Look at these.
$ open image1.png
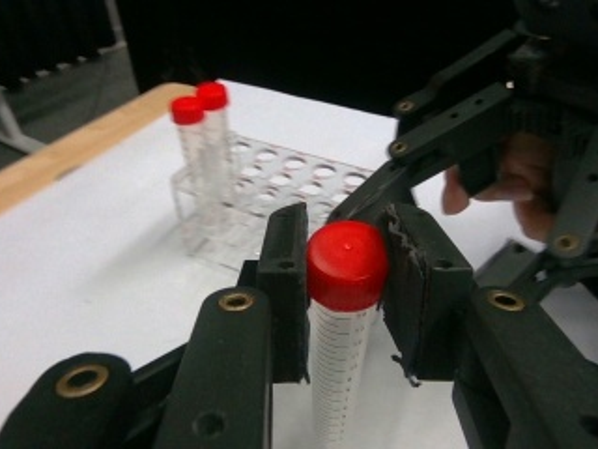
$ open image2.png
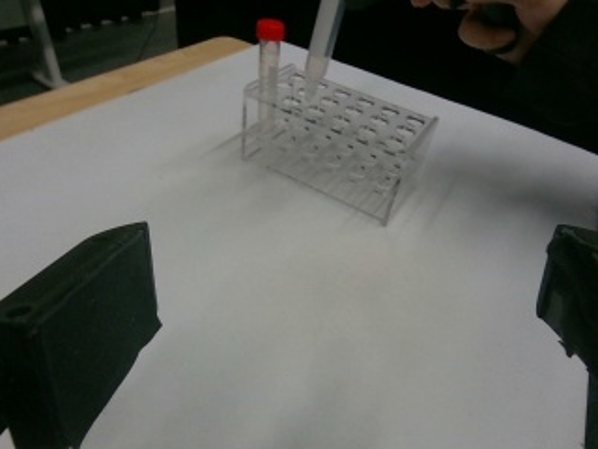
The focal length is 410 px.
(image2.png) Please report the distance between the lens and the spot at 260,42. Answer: The z-distance from the camera to the spot at 260,42 is 32.4 cm.
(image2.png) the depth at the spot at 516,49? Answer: From the lens, the spot at 516,49 is about 30.3 cm away.
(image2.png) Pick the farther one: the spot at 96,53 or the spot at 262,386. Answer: Of the pair the spot at 96,53 and the spot at 262,386, the one farther out is the spot at 96,53.
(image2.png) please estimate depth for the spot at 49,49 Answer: The camera sees the spot at 49,49 at a depth of 155.7 cm.
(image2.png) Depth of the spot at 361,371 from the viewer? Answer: The depth of the spot at 361,371 is 24.6 cm.
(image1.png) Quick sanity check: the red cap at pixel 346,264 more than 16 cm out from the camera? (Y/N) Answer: N
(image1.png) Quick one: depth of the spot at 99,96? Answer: The spot at 99,96 lies at roughly 192.8 cm from the camera.
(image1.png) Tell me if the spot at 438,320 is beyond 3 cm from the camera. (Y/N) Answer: Y
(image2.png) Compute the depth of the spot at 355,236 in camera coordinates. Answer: The distance between the lens and the spot at 355,236 is 33.4 cm.
